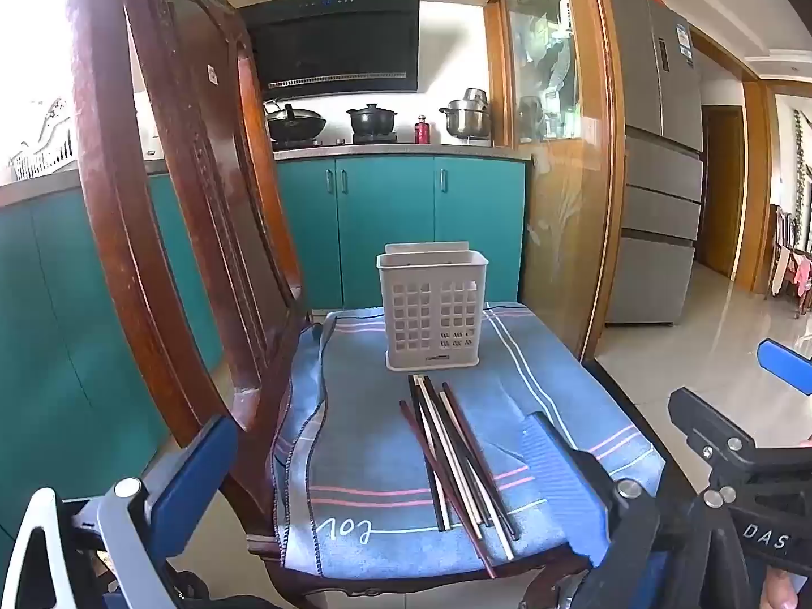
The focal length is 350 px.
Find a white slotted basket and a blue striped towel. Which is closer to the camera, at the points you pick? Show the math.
White slotted basket: at (430, 308), depth ≈ 45.9 cm
Blue striped towel: at (359, 452), depth ≈ 34.8 cm
Comparison: 34.8 < 45.9
Answer: blue striped towel
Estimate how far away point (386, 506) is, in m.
0.287
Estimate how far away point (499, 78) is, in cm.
153.2
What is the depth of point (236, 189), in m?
0.337
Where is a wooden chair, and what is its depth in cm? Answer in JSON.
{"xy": [205, 227], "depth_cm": 26.5}
